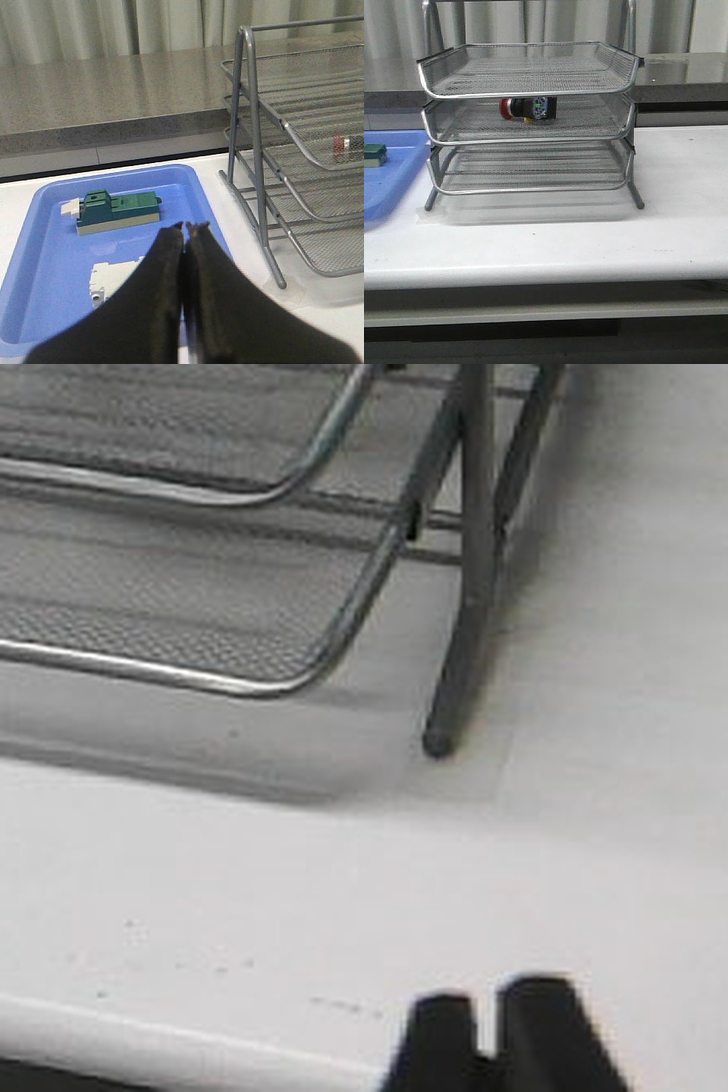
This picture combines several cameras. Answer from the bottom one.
Question: How far is the surface at (485, 531) located from the surface at (693, 804) (centimeters)? Just the number.
Answer: 11

Question: Which is farther away in this picture, the surface at (563, 502) or the surface at (505, 762)?
Answer: surface at (563, 502)

Question: Can you tell me which is farther away, the surface at (505, 1015) or the surface at (485, 531)?
Answer: surface at (485, 531)

Question: Work out how far the surface at (693, 804) is from the camera's viewpoint. Report lengths in centimeters. Just the number.
Answer: 47

Question: Range to the surface at (680, 798) (centimeters)? Just the number.
Answer: 47

Question: Find the distance between the surface at (8, 866) and the camera. Report lengths in centimeters. Just the number.
Answer: 48

